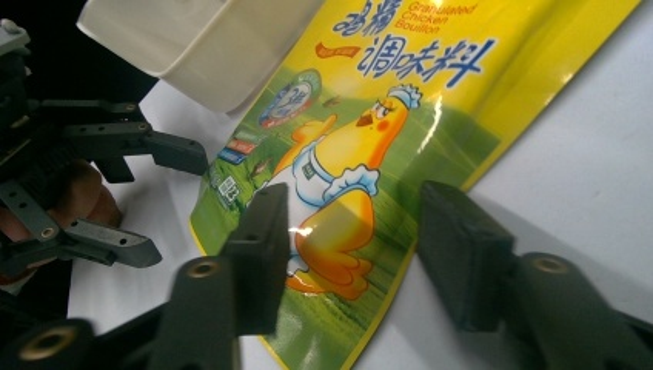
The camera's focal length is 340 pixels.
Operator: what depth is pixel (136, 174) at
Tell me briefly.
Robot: The z-distance from the camera to pixel (136, 174) is 28.0 centimeters.
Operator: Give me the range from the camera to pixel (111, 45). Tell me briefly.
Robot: Pixel (111, 45) lies at roughly 20.0 centimeters from the camera.
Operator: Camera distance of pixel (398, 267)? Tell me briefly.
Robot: The z-distance from the camera to pixel (398, 267) is 10.5 centimeters.
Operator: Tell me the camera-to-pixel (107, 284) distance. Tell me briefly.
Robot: Looking through the camera, pixel (107, 284) is about 22.4 centimeters away.
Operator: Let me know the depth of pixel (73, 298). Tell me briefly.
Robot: The range from the camera to pixel (73, 298) is 24.4 centimeters.
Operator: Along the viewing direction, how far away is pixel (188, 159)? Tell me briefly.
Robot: From the lens, pixel (188, 159) is about 20.3 centimeters away.
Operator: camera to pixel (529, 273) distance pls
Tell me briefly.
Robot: Pixel (529, 273) has a depth from the camera of 6.1 centimeters.
